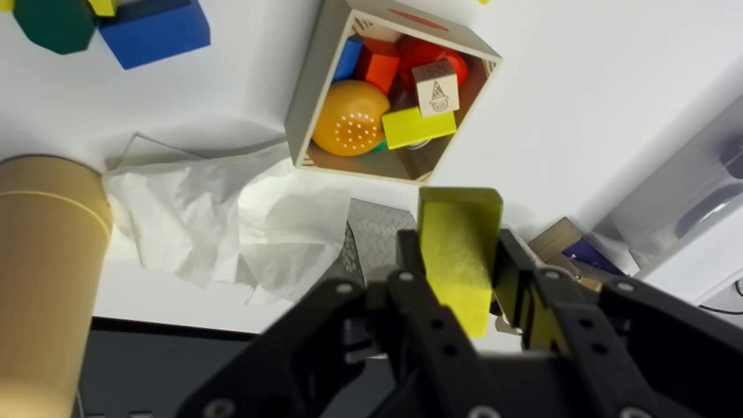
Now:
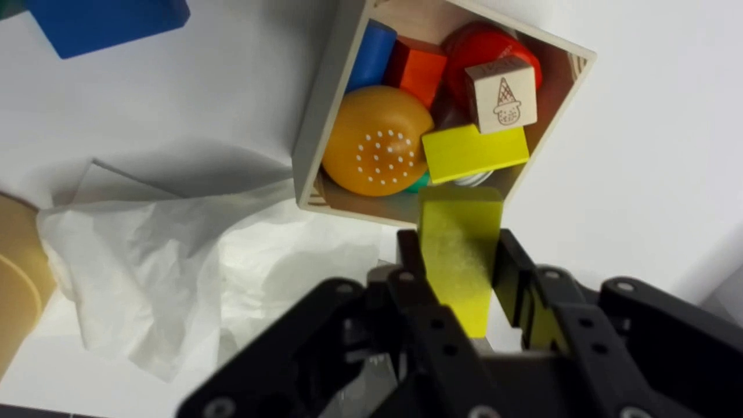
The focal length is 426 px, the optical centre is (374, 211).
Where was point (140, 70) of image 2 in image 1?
[173, 68]
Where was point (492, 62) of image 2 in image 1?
[431, 65]
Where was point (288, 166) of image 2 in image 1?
[282, 132]
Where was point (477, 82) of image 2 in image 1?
[418, 84]
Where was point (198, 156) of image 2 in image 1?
[215, 127]
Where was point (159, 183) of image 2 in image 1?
[185, 147]
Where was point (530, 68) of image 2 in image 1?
[454, 74]
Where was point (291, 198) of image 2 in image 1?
[287, 158]
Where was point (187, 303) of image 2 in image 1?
[219, 235]
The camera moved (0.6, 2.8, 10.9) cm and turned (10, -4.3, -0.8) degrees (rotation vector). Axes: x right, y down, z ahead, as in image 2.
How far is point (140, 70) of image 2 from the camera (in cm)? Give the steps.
In image 1: (173, 68)
Lens distortion: small
Corrected for the turn = (173, 68) rotated by (-10, 4.3, 0.8) degrees = (219, 148)
Disparity in x = 219 - 140 = 79 px
Pixels from centre = 219 - 374 = -155 px
Depth = (focal length * move right - pixels from centre * move ahead) / disparity = (426 * 0.6 - (-155) * 10.9) / 79 = (255.6 - (-1689.5)) / 79 = 1945.1 / 79 = 24.6 cm
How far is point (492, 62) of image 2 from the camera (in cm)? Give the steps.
In image 1: (431, 65)
Lens distortion: small
Corrected for the turn = (431, 65) rotated by (-10, 4.3, 0.8) degrees = (462, 144)
Disparity in y = 144 - 62 = 82 px
Pixels from centre = 144 - 211 = -67 px
Depth = (focal length * move down - pixels from centre * move ahead) / disparity = (426 * 2.8 - (-67) * 10.9) / 82 = (1192.8 - (-730.3)) / 82 = 1923.1 / 82 = 23.5 cm
